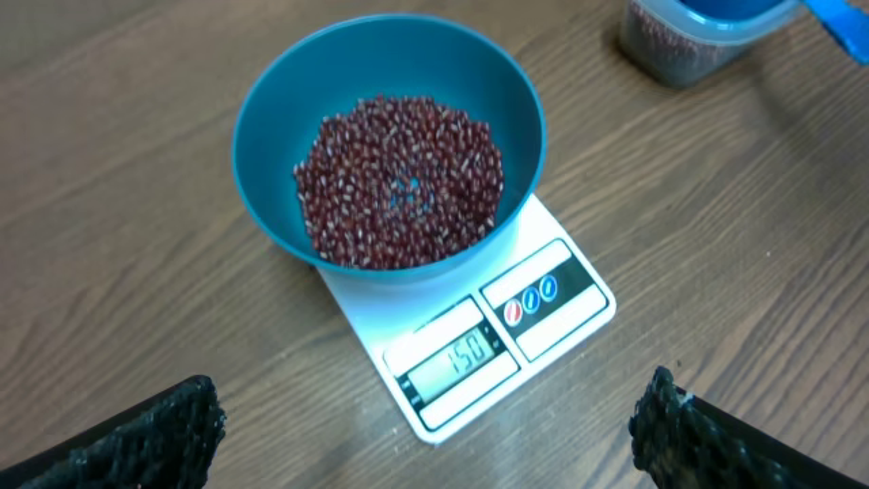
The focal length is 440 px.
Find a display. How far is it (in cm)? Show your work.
Location: (469, 352)
Opposite edges: (416, 388), (487, 340)
Apparent size = √((487 − 416)² + (388 − 340)²) = 86 px
Physical size ≈ 5.2 cm
Distance = focal length × physical size ÷ apparent size = 440 × 5.2 ÷ 86 = 26.6 cm
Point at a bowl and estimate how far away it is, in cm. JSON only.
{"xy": [397, 55], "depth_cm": 28.5}
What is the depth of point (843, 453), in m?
0.262
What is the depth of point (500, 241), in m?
0.296
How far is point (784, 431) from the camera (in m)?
0.267
